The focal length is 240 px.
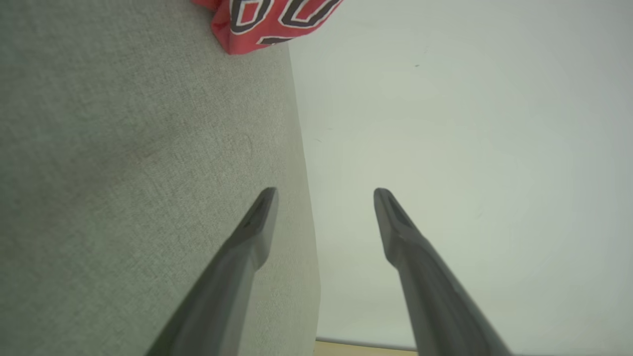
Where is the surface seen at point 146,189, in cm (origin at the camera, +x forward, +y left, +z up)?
(12.4, 9.1, 0.0)

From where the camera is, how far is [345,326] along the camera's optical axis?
1.222m

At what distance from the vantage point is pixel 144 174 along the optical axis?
122 mm

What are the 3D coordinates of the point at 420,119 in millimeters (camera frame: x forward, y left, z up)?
(602, -261, 178)

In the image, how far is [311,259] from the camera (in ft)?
1.701

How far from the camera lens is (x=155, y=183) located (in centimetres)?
12.9

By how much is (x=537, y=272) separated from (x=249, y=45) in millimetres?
1175

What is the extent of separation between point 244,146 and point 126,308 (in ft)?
0.458

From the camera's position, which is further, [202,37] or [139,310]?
[202,37]

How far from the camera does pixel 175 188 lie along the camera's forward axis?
5.59 inches

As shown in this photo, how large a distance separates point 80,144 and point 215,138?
0.084m

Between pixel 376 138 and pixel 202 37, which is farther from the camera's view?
pixel 376 138

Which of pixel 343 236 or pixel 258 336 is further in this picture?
pixel 343 236

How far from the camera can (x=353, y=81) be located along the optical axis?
56.9 cm

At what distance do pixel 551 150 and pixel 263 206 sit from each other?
2.672 feet

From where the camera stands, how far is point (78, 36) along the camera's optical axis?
8.8 centimetres

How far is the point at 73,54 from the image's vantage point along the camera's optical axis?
8.8 centimetres

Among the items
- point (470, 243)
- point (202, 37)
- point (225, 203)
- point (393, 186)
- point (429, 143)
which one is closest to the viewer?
point (202, 37)

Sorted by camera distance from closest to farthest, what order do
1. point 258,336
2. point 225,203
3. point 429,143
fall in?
point 225,203 → point 258,336 → point 429,143

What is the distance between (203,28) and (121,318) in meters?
0.179

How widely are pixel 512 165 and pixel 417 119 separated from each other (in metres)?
0.302

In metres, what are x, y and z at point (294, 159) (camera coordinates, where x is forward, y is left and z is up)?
(0.374, 0.036, 0.046)

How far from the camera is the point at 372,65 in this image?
54.6cm
